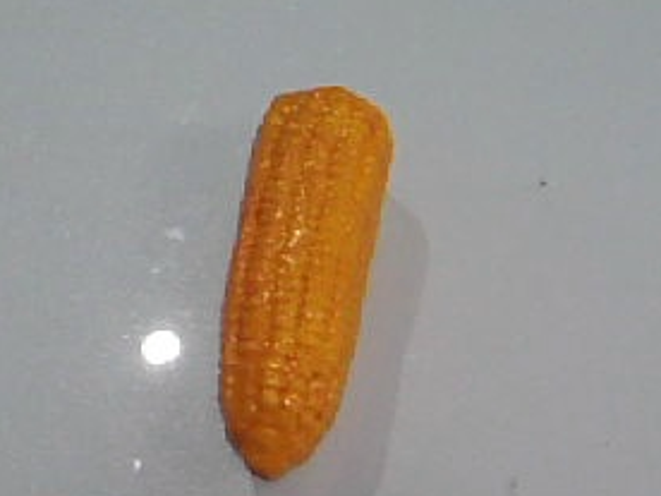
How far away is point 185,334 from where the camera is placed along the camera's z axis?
39.1cm

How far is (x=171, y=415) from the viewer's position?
37.4cm

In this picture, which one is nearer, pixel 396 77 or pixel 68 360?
pixel 68 360

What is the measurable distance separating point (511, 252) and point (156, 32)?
0.566 ft

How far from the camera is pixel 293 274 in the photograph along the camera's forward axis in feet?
1.160

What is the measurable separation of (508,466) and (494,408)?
20 mm

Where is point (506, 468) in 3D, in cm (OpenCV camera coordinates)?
(5.3, 6.7, 35.4)

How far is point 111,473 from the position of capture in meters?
0.364

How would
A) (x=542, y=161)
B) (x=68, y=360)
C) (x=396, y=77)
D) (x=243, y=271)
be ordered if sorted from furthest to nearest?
(x=396, y=77), (x=542, y=161), (x=68, y=360), (x=243, y=271)

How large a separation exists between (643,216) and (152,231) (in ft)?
0.561

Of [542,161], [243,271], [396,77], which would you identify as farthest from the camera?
[396,77]

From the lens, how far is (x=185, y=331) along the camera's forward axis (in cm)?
39.2

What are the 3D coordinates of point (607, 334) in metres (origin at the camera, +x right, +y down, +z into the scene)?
(0.090, 0.028, 0.378)

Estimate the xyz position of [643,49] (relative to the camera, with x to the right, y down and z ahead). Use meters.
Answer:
(0.120, -0.076, 0.449)

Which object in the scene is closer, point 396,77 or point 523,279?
point 523,279

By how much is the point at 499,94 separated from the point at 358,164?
8.9 cm

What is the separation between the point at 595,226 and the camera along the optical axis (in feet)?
1.321

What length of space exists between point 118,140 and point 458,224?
0.430 feet

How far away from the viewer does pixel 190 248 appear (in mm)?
411

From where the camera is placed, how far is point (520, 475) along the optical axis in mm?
352

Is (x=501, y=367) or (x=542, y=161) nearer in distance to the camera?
(x=501, y=367)

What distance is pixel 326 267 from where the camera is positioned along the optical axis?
0.357 meters
